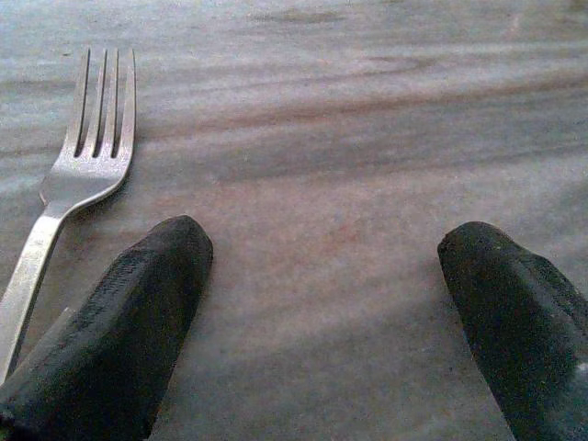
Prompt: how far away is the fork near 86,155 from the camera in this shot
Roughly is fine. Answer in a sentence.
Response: Relative to the camera, the fork near 86,155 sits at a depth of 5 inches.

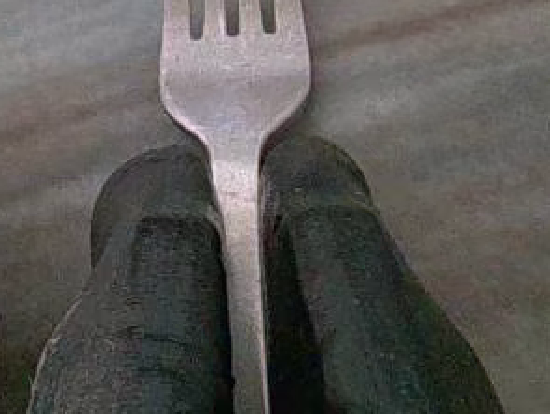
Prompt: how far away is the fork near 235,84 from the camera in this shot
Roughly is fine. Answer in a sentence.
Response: Relative to the camera, the fork near 235,84 sits at a depth of 5 inches.

